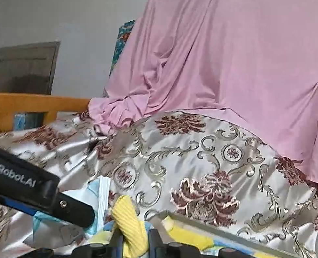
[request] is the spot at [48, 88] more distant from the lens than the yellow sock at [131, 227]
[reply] Yes
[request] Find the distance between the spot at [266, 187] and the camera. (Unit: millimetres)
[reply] 554 mm
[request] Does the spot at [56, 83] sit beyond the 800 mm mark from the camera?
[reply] Yes
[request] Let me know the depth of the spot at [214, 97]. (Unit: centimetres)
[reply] 104.1 cm
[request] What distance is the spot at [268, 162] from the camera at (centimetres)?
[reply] 61.2 cm
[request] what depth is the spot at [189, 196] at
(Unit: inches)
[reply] 22.3 in
